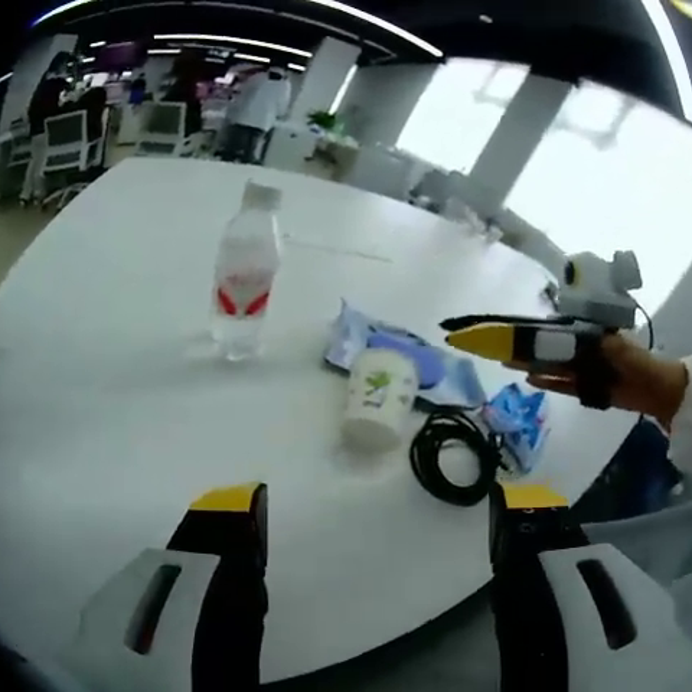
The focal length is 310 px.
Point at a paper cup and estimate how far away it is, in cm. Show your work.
Location: (376, 400)
Opposite edges: (346, 396), (413, 405)
Size in pixels = √((413 − 346)² + (405 − 396)²) = 68 px
Actual size ≈ 6.1 cm
Distance from the camera = focal length × actual size / size in pixels = 310 × 6.1 / 68 = 27.8 cm
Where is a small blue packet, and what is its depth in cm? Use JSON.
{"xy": [521, 418], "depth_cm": 39.4}
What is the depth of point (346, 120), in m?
4.34
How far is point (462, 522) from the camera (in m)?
0.26
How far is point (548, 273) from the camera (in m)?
1.67
